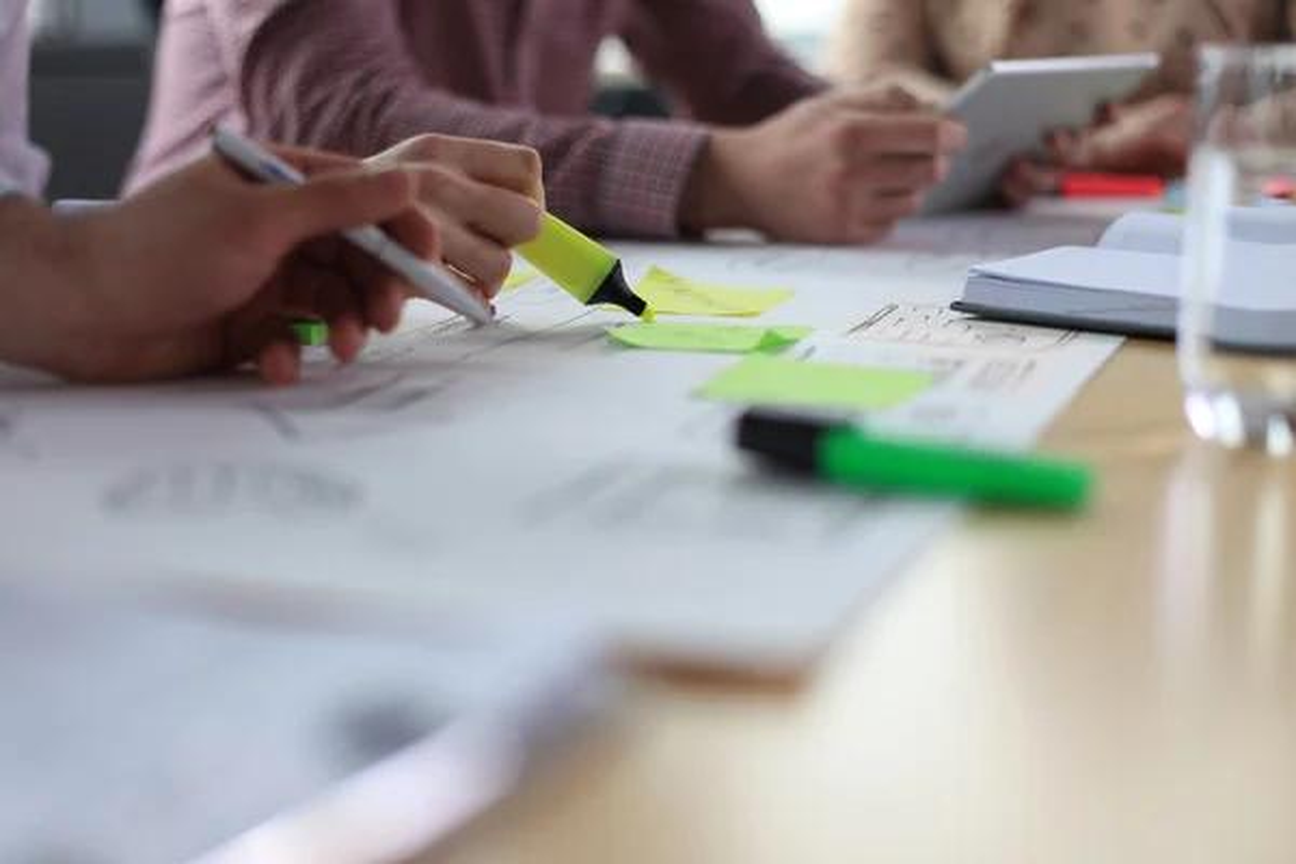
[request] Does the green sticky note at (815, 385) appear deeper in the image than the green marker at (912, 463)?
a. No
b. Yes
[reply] b
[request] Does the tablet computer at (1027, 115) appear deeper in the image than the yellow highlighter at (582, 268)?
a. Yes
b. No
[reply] a
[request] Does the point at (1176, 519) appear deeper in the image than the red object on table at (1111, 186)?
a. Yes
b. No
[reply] b
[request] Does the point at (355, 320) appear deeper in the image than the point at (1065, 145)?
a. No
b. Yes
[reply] a
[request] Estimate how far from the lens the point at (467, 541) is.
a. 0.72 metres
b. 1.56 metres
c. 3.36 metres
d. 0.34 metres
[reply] a
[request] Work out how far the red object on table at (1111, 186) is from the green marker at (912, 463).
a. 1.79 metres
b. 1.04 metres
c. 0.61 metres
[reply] b
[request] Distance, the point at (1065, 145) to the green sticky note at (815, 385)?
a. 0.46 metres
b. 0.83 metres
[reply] b
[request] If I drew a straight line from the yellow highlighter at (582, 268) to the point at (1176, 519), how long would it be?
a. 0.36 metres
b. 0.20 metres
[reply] a
